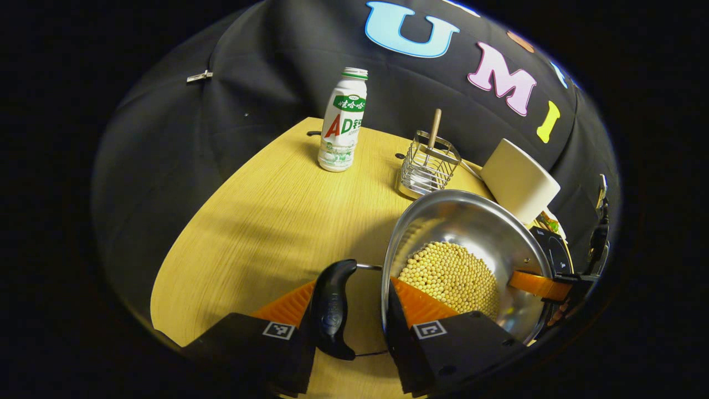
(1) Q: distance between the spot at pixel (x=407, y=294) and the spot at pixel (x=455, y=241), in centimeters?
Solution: 16.0 centimetres.
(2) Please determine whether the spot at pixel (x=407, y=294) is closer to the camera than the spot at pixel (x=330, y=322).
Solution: No.
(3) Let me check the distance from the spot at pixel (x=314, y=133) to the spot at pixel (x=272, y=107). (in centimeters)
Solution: 26.5 centimetres.
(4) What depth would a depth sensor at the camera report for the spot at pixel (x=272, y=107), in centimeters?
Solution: 46.7 centimetres.
